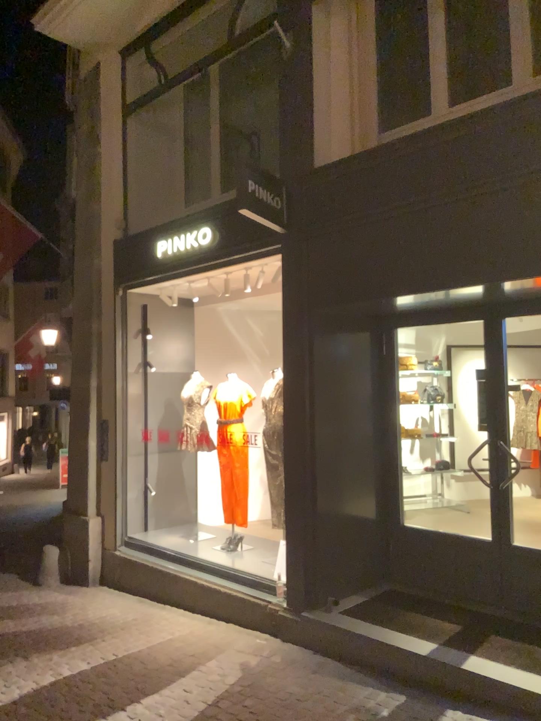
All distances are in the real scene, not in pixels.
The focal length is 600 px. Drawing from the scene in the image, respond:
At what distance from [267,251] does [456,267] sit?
1578mm

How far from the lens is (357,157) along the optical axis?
4.25 metres

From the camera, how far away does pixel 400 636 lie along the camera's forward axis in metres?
3.90

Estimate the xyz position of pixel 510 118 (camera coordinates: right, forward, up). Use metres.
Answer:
(1.40, 3.51, 1.36)

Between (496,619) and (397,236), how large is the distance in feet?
8.95

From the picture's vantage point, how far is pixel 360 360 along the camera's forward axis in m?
4.91

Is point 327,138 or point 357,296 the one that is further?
point 327,138

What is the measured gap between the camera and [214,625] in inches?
194

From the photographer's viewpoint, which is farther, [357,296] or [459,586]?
[459,586]

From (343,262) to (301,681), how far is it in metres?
2.79

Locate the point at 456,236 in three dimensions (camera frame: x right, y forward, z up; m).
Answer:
(1.15, 3.72, 0.72)

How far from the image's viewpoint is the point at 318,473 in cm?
450

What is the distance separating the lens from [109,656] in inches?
172

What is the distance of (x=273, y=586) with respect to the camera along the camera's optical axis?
189 inches

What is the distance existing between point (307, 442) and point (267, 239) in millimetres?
1615

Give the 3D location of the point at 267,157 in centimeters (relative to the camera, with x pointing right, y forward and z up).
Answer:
(-1, 488, 158)

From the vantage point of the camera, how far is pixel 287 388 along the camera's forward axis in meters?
4.57

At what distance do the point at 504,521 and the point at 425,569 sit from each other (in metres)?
0.76

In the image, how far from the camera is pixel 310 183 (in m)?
4.55

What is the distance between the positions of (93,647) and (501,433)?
3.45m
